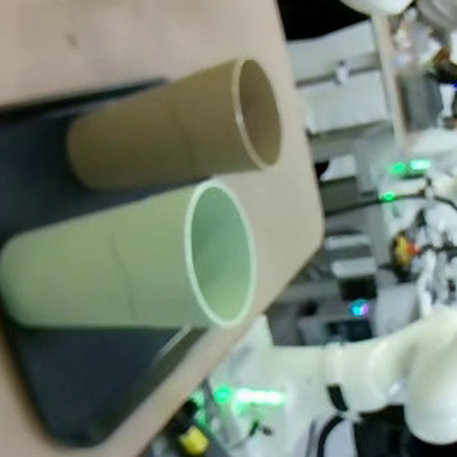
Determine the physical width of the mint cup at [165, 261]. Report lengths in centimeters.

7.3

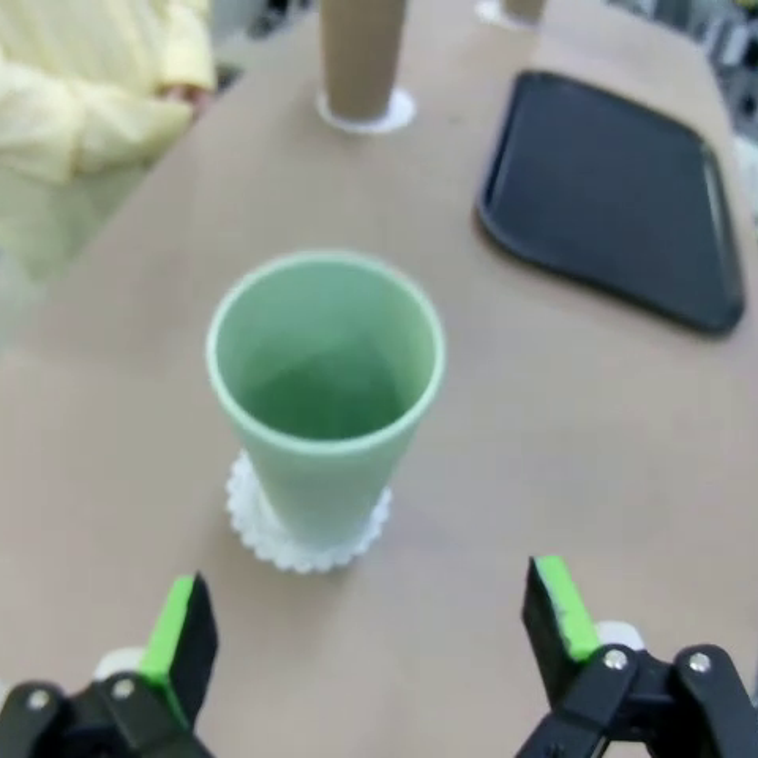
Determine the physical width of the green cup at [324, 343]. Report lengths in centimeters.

8.3

